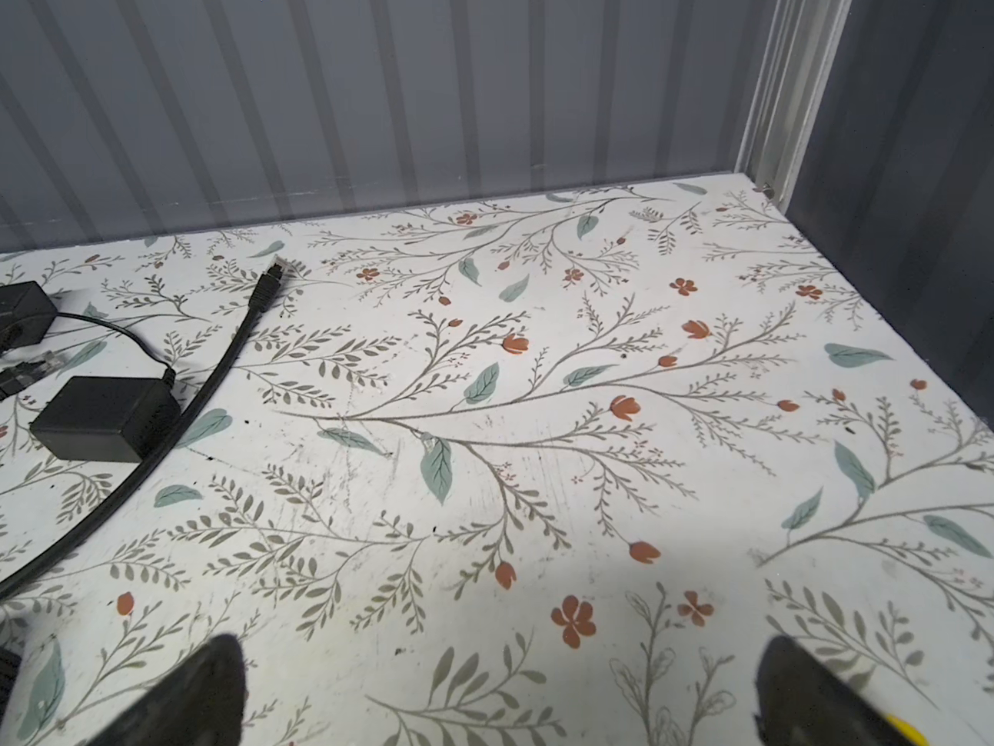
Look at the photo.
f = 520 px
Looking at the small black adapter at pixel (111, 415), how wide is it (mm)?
Just about 40 mm.

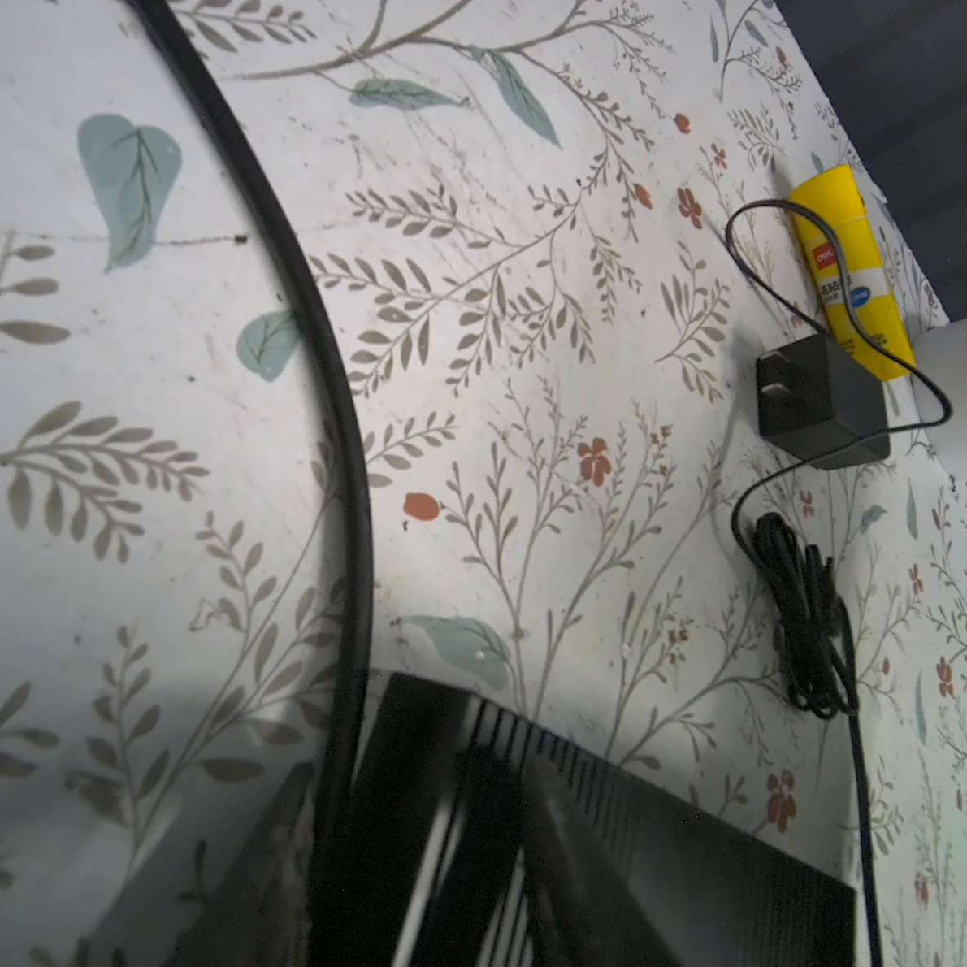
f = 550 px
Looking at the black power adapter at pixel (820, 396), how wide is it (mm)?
Just about 52 mm.

